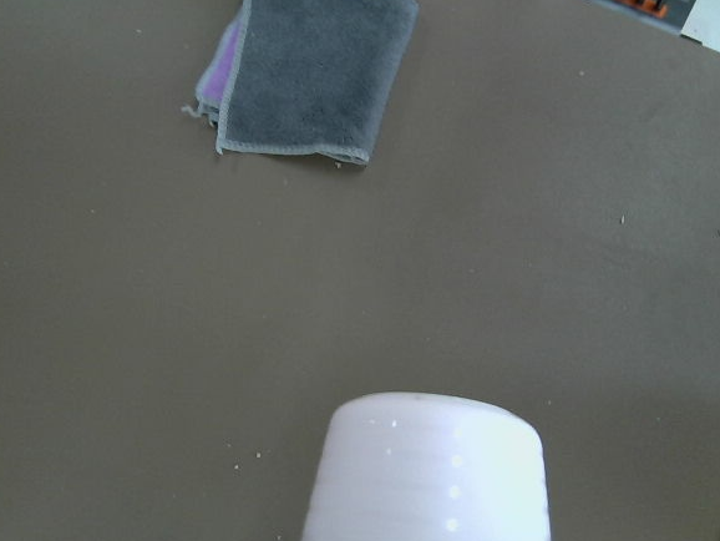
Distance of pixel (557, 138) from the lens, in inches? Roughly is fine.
Roughly 14 inches from the viewpoint.
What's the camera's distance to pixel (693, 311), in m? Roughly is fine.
Pixel (693, 311) sits about 0.33 meters away.
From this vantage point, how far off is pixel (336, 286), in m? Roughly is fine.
Estimated at 0.36 meters.
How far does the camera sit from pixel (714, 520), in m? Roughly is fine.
The camera is 0.31 meters from pixel (714, 520).
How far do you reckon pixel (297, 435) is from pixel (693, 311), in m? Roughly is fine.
It's about 0.24 meters.
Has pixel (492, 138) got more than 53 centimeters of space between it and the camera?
No
